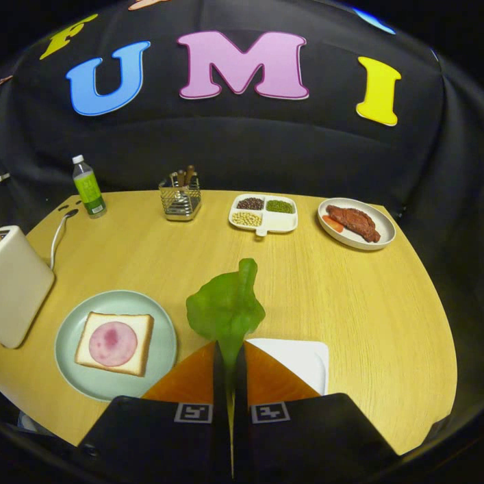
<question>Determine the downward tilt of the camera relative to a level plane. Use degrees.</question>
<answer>41</answer>
